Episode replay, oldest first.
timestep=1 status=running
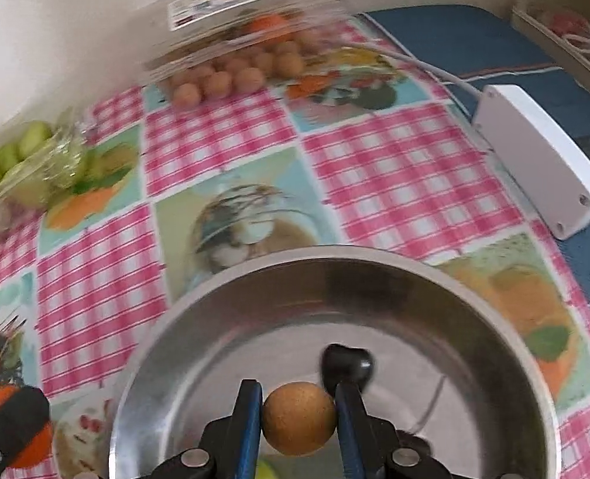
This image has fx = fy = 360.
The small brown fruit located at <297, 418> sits 9.8 cm from the camera.
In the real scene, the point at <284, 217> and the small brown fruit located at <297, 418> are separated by 15.5 cm, point to point.
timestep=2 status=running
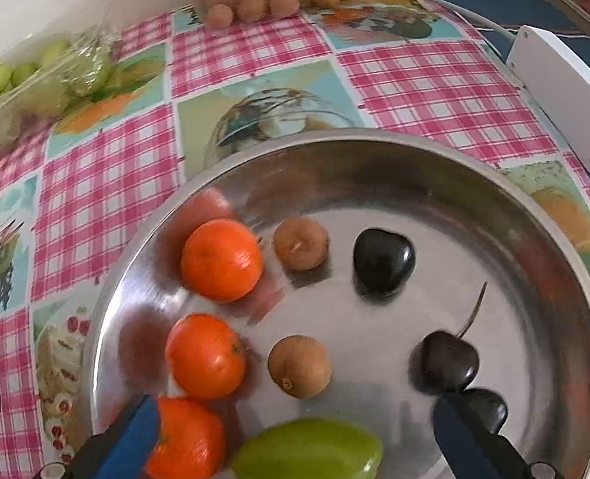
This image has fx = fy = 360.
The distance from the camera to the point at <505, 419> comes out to 11.4 cm.
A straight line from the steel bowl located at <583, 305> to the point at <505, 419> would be 6.2 cm long.
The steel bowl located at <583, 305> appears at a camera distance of 11.9 cm.
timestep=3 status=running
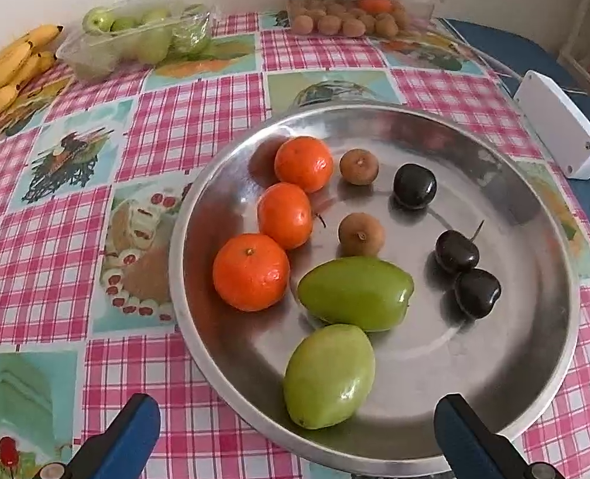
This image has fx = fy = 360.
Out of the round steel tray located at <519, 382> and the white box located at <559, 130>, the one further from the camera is the white box.
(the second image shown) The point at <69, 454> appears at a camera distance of 14.4 cm.
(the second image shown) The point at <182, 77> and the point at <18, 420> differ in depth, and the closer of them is the point at <18, 420>.
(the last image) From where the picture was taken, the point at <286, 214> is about 19.3 cm away.
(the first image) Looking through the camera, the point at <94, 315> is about 22.5 cm away.
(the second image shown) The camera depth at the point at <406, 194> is 17.5 cm.
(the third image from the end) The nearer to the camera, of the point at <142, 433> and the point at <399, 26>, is the point at <142, 433>.
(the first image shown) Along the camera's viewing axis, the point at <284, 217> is 23.7 cm out.
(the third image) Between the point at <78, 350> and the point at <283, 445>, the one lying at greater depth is the point at <78, 350>.
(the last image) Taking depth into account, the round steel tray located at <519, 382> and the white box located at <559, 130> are 24.6 cm apart.
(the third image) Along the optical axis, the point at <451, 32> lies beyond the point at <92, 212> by 17.4 cm.
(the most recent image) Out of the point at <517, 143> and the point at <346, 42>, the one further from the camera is the point at <346, 42>.
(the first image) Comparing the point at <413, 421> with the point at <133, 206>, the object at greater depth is the point at <133, 206>.
